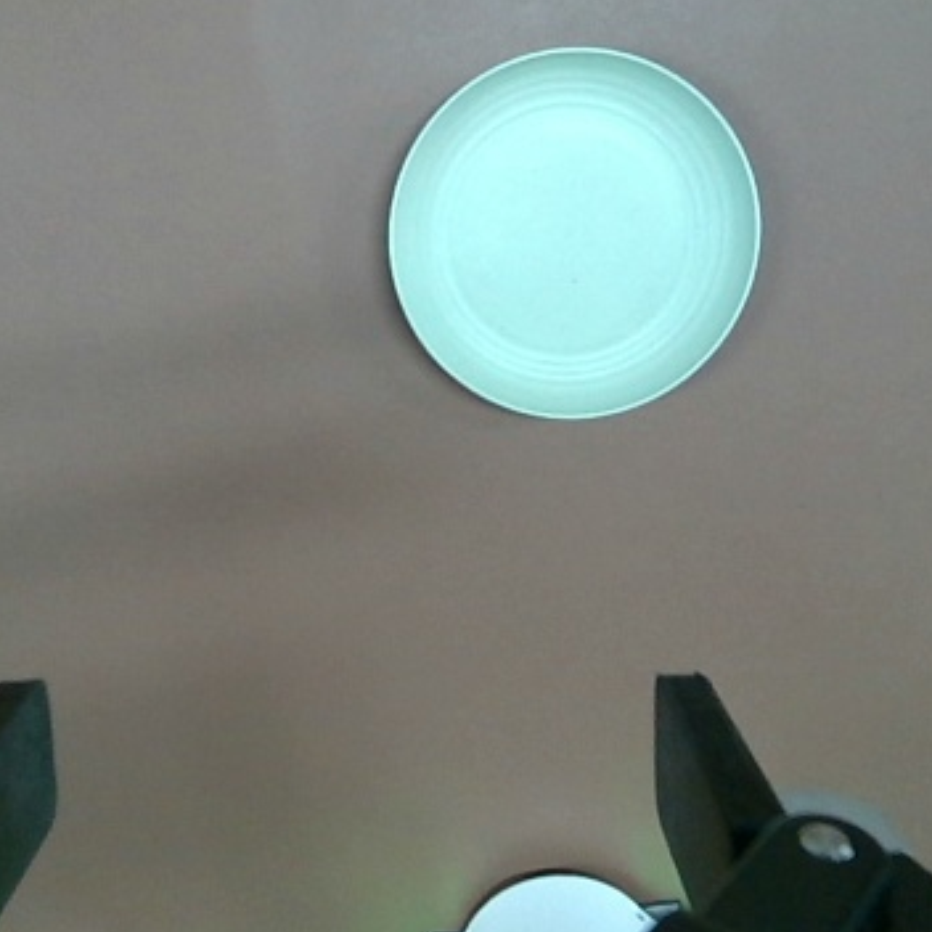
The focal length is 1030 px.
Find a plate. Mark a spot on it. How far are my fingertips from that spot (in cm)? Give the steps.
Where the fingertips would meet: at (354, 695), depth ≈ 16.4 cm
Plate: at (578, 218), depth ≈ 63.4 cm
Forward = object depth − fingertip depth = 63.4 − 16.4 = 47.0 cm
Right of the fingertips ≈ 10.8 cm
Down from the fingertips ≈ -12.4 cm
Total distance = √(forward² + right² + down²) = √(47.0² + 10.8² + (-12.4)²) = 49.8 cm
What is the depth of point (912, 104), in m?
0.625
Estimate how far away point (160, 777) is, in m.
0.712
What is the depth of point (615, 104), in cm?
62.0
